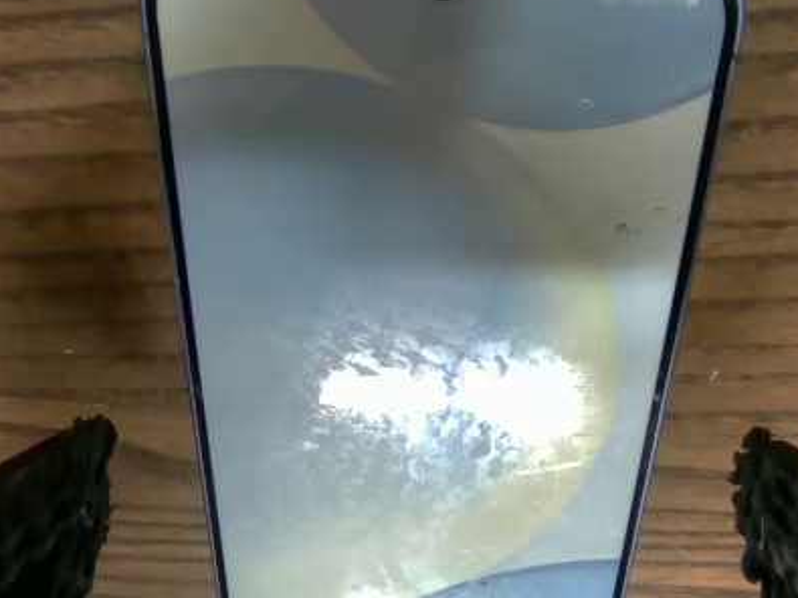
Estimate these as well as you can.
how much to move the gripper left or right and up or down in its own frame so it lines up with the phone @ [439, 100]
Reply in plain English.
Move 0.2 cm to the right and 4.9 cm up.
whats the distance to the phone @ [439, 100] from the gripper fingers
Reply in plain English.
5.2 cm in a straight line.
